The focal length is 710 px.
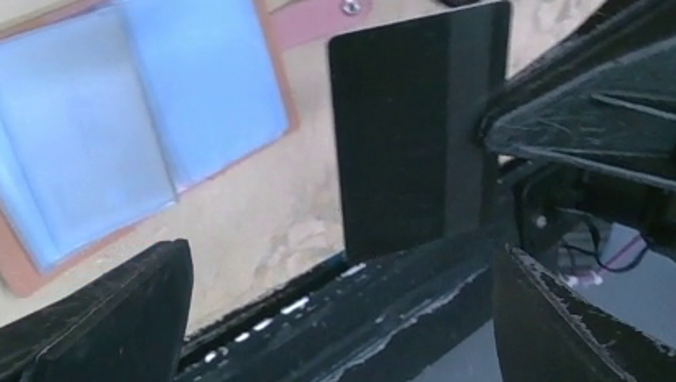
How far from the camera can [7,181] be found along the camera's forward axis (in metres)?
0.289

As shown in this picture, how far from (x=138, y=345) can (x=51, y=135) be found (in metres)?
0.202

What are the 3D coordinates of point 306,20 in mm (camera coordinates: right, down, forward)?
(-16, -90, 366)

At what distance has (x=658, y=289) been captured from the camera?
758mm

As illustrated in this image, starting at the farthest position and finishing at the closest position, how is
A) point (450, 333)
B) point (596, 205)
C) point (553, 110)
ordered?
1. point (596, 205)
2. point (450, 333)
3. point (553, 110)

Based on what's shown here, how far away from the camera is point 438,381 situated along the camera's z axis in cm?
53.4

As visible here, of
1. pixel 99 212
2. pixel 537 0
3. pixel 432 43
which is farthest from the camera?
pixel 537 0

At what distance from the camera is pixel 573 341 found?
0.091m

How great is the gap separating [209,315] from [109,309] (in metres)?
0.288

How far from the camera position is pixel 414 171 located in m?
0.211

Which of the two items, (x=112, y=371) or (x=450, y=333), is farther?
(x=450, y=333)

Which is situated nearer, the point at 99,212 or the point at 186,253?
the point at 186,253

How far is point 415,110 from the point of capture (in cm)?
19.8

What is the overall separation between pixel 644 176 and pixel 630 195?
34.5 cm

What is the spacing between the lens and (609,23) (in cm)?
20.8

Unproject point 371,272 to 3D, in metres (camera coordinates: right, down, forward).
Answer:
(0.022, 0.052, 0.454)

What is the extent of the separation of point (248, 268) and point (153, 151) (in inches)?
3.84

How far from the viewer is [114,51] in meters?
0.299

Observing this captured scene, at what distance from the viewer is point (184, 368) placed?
0.385 meters

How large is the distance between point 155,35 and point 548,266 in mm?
400

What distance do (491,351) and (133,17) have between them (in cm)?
39.8

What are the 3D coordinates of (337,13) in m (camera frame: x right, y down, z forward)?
(0.000, -0.096, 0.377)
